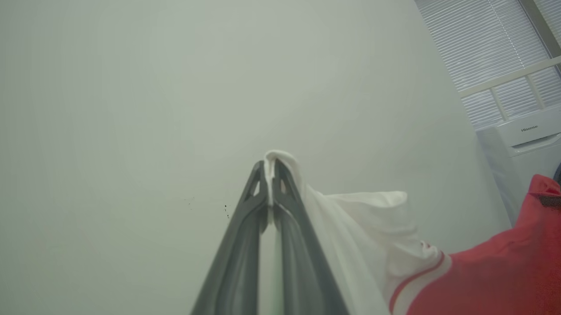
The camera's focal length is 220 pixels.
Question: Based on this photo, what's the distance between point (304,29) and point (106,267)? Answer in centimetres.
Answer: That's roughly 90.1 cm.

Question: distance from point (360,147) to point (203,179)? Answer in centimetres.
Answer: About 50.1 cm.

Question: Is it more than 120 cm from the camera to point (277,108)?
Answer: nope

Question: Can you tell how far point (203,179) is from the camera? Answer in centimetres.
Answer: I'd say 57.4 cm.

